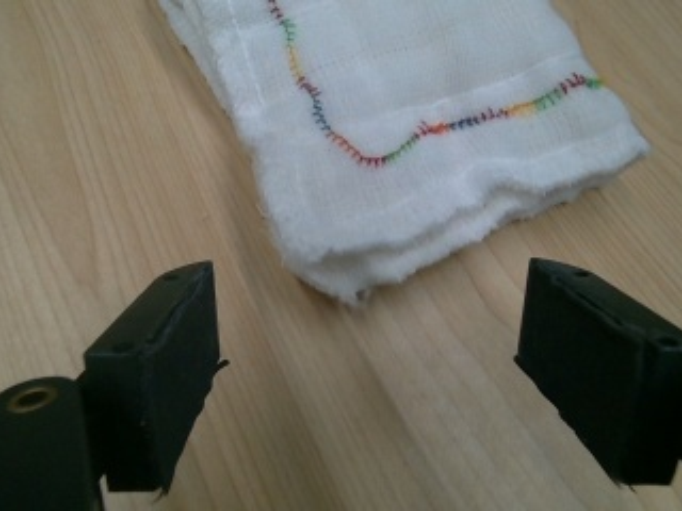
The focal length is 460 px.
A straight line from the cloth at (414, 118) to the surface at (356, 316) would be 6.7 centimeters long.
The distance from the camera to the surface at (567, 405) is 8.1 centimeters.
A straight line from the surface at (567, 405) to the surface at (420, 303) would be 7.0 centimeters long.
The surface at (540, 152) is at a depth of 15.7 centimeters.
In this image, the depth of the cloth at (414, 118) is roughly 15.2 centimeters.
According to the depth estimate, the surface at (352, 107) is 14.9 centimeters from the camera.
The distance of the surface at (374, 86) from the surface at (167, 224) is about 8.0 centimeters.
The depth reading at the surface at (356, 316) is 14.2 centimeters.
